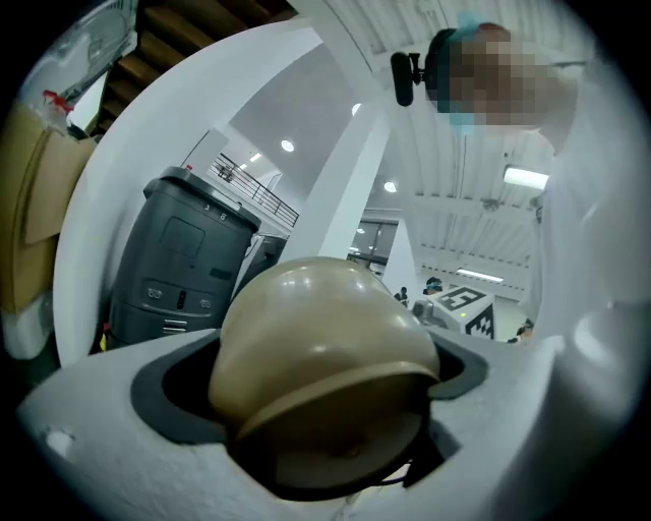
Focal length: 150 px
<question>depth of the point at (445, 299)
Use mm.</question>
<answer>About 162 mm from the camera.</answer>
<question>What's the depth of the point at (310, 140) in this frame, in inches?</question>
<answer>It's 140.0 in away.</answer>
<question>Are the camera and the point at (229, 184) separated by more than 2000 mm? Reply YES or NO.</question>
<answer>YES.</answer>
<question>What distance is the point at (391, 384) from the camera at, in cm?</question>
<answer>Roughly 5.5 cm.</answer>
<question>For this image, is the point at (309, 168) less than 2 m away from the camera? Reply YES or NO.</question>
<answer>NO.</answer>
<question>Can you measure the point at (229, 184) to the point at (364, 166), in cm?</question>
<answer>About 481.9 cm, straight-line.</answer>
